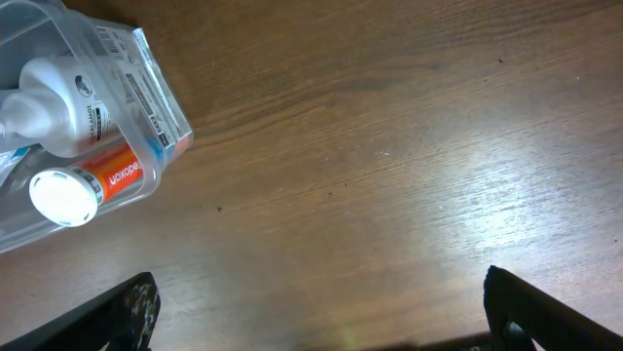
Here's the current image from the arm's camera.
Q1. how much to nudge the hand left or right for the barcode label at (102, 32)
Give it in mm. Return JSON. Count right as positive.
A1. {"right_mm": -142}

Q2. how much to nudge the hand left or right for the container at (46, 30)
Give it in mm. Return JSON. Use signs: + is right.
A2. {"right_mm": -170}

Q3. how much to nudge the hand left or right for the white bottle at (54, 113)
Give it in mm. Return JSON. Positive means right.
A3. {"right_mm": -153}

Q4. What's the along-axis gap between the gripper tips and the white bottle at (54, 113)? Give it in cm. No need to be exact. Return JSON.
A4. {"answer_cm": 11}

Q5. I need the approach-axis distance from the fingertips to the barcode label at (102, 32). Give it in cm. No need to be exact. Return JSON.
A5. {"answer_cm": 16}

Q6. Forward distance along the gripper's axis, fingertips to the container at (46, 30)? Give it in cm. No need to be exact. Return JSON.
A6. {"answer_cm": 15}

